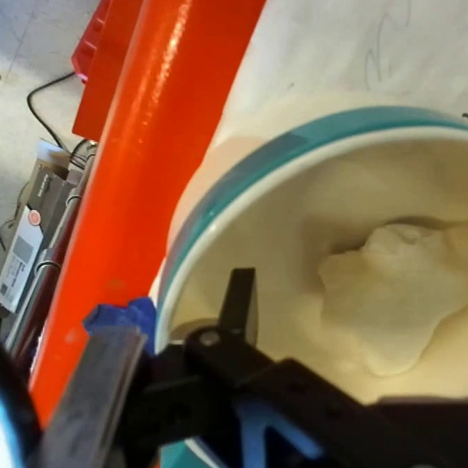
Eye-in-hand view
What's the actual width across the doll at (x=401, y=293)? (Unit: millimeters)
Approximately 59mm.
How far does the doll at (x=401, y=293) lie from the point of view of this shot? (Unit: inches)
Its depth is about 7.3in.
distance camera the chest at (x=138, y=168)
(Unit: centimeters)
17.6cm or so.
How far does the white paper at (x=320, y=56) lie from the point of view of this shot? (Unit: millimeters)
About 162mm.
